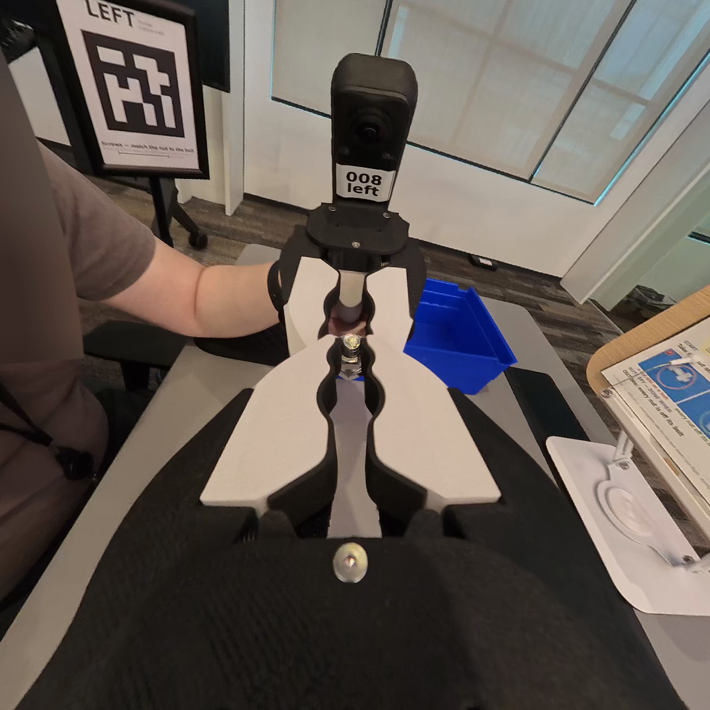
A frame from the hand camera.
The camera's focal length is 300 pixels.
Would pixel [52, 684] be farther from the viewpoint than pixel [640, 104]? nope
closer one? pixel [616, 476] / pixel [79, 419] pixel [79, 419]
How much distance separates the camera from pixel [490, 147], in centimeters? 249.6 centimeters
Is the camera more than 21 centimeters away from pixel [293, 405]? nope
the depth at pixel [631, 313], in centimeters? 316.0 centimeters
